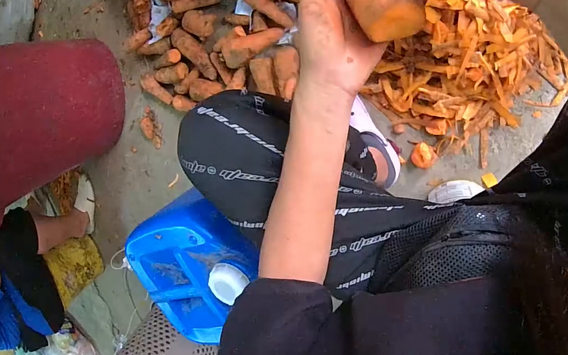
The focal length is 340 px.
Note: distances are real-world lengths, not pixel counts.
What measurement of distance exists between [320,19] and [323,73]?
0.144ft

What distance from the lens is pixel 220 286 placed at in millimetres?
510

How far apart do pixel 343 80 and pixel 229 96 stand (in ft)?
0.453

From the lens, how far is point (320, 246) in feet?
1.087

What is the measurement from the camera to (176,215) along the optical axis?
519 mm

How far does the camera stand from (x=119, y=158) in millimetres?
1028

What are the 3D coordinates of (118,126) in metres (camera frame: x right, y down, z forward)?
(-0.522, -0.142, 0.963)

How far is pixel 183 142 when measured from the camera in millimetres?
351

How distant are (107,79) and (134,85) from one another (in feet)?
0.333

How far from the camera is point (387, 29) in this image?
0.793ft

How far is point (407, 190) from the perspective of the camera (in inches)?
27.29

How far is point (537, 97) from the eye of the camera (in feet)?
1.711

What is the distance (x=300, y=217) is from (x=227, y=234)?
22.3 centimetres

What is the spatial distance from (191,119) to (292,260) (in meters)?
0.173

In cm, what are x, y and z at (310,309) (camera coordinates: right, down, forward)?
(2.0, 12.8, 31.4)

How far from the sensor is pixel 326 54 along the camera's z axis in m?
0.253

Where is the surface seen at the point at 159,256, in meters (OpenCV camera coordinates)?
(-0.227, 0.140, 0.573)
